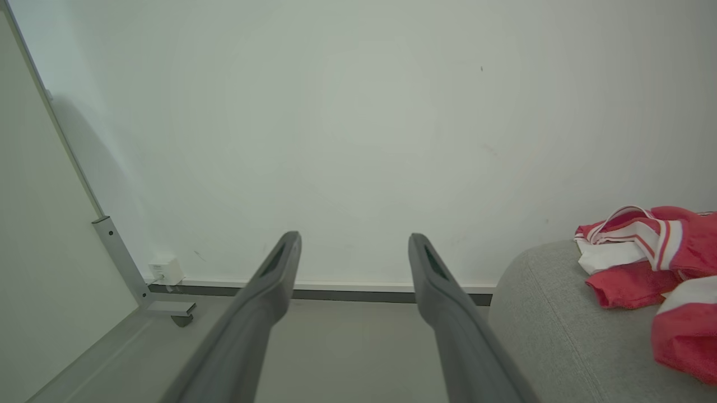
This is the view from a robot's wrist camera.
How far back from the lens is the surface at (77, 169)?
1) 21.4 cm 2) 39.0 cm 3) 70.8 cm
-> 3
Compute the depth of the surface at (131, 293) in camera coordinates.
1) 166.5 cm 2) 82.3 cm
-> 2
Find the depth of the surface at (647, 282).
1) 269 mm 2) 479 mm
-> 1
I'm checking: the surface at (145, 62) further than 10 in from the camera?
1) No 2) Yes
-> 2
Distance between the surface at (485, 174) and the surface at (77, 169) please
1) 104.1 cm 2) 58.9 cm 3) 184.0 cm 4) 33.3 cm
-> 1
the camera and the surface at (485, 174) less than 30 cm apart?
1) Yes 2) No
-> 2
